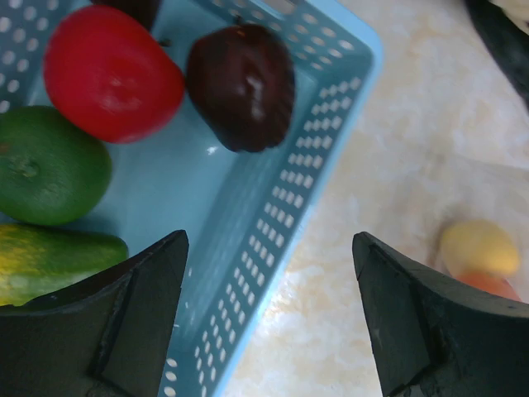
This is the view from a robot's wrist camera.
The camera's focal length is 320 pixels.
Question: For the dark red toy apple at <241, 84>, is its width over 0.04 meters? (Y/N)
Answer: Y

